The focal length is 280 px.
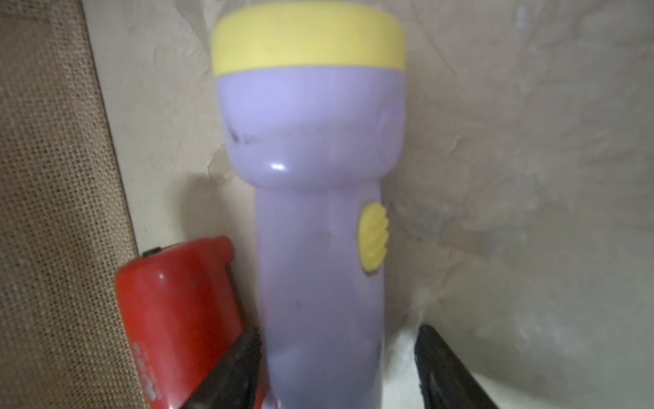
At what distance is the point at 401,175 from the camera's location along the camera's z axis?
0.09m

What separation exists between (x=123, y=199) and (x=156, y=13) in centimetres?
8.5

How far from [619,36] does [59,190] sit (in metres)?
0.21

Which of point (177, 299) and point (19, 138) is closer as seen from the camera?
point (177, 299)

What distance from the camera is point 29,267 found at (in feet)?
0.42

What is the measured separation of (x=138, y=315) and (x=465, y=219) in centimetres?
11.2

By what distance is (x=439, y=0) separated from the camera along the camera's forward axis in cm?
7.3

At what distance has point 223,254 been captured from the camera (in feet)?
0.39

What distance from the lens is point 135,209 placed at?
146mm

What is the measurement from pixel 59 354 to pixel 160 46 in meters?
0.14

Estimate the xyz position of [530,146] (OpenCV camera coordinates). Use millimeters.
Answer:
(56, -15, 73)

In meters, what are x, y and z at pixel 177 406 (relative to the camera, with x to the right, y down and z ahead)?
(-0.050, 0.063, 0.099)

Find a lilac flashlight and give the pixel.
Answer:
(316, 201)

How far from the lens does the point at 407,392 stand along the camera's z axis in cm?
10.6

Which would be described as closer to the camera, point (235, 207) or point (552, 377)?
point (552, 377)

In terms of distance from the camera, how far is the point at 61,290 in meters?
0.14

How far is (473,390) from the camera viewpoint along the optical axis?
0.07 meters

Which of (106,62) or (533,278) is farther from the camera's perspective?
(106,62)
